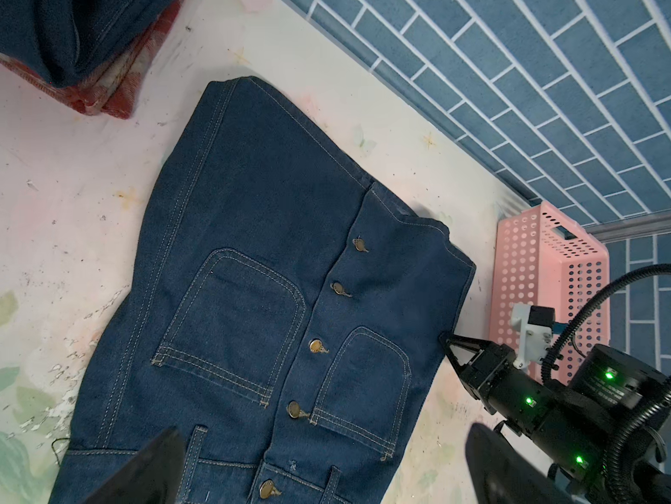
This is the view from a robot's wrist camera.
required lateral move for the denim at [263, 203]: Left.
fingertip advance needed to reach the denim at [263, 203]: 29 centimetres.
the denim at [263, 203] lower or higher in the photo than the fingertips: Higher.
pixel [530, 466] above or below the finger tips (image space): Below.
